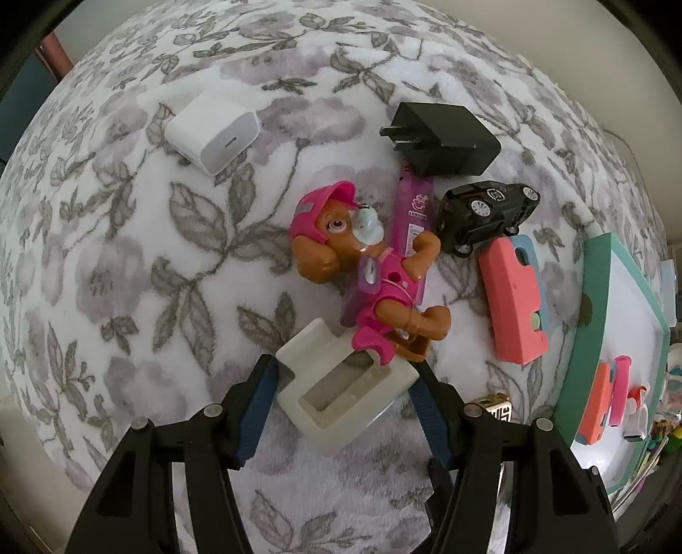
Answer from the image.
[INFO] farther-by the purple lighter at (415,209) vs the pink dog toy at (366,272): 3.6 centimetres.
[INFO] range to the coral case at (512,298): 11.1 centimetres.
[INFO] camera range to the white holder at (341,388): 10.2 centimetres.
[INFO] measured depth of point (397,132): 11.0 centimetres.
